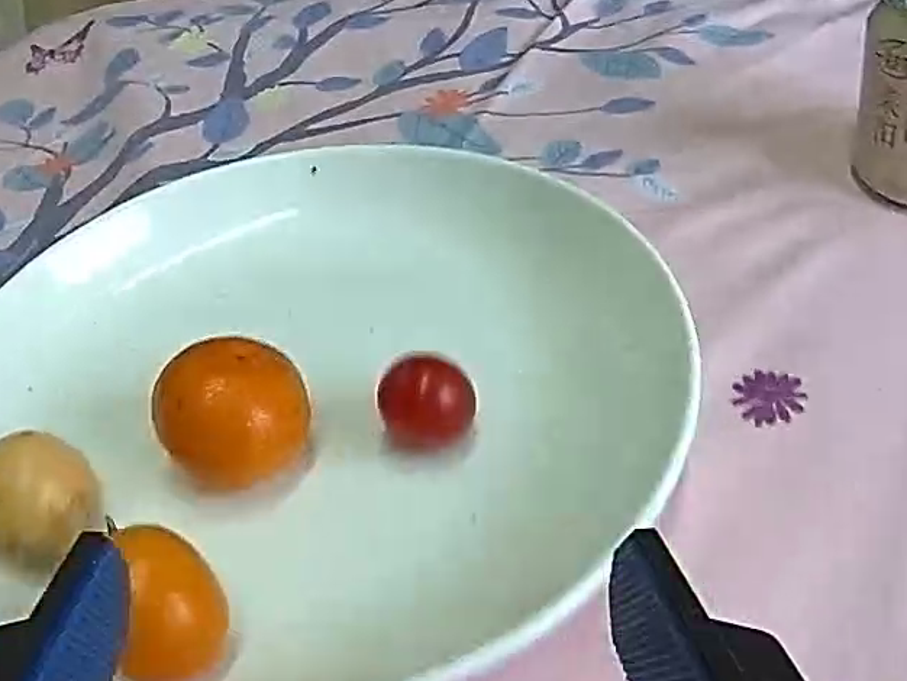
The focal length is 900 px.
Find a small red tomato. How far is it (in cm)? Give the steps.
Location: (420, 400)
Endpoints: (377, 402), (475, 402)
Size in pixels = 475 - 377 = 98 px
Real size ~ 3.0 cm
Depth = focal length * real size / size in pixels = 900 * 3.0 / 98 = 27.6 cm
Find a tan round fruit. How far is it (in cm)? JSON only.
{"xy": [34, 491], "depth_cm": 23.8}
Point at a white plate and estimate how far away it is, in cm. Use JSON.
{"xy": [380, 575], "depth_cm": 24.5}
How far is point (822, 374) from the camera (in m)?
0.278
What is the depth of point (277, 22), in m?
0.586
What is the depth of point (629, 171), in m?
0.389
